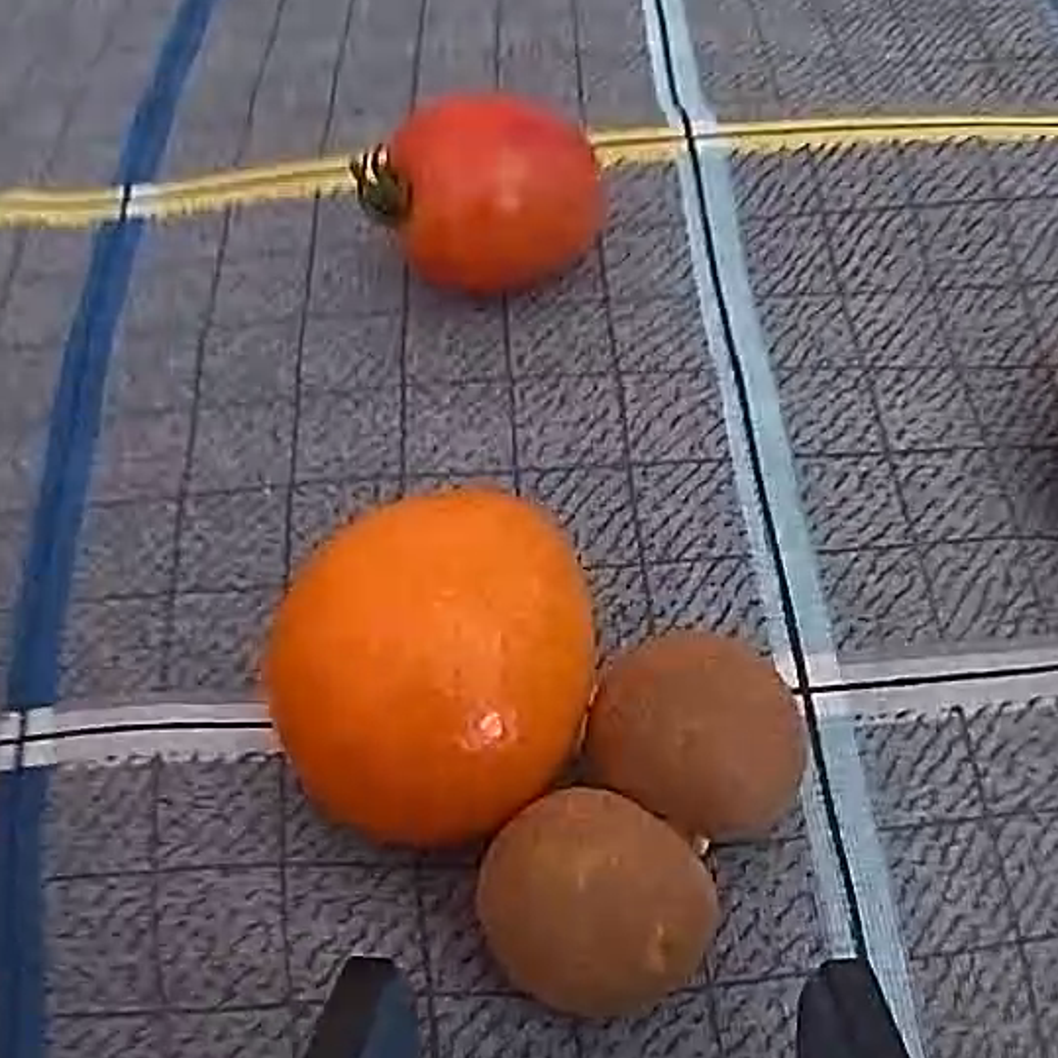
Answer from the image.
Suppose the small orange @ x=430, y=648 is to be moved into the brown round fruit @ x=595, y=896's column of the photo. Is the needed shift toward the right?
yes

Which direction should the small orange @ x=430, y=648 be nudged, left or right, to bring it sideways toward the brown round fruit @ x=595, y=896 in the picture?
right

